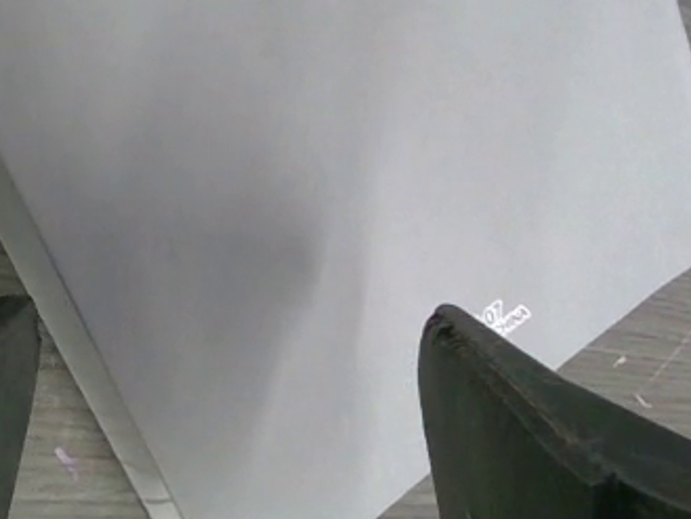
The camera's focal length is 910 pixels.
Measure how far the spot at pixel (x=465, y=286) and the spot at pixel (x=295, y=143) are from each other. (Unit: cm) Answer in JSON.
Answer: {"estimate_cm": 5.1}
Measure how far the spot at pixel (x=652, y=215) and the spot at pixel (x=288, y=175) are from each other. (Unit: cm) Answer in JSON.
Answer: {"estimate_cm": 9.7}
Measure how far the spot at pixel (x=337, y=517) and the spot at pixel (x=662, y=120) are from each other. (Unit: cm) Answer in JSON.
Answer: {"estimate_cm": 11.4}
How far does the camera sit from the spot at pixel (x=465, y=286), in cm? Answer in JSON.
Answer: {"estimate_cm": 19.0}
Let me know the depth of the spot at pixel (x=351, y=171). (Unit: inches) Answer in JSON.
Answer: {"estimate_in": 6.6}
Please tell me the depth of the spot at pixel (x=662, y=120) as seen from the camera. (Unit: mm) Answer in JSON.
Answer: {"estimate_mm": 214}
